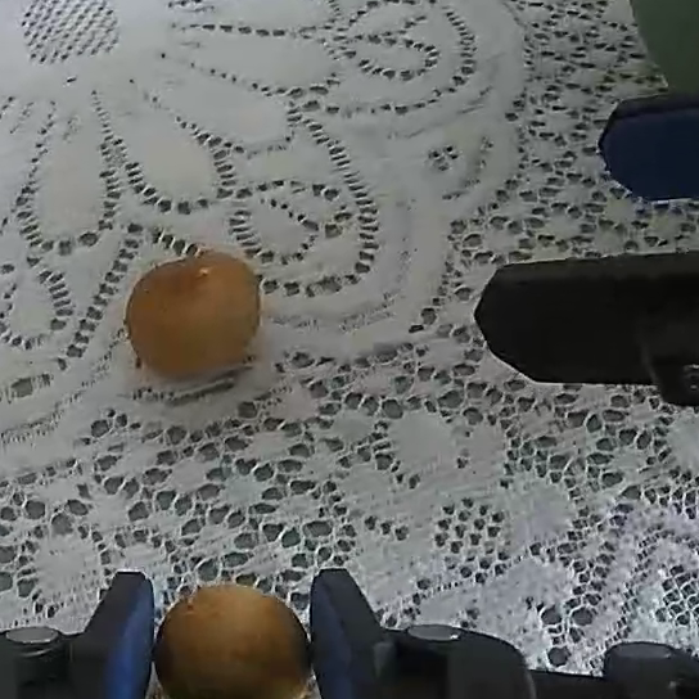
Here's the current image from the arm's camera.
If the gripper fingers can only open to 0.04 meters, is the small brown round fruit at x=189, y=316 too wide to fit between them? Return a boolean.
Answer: false
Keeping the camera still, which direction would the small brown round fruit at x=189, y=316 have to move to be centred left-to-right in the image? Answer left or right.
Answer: right
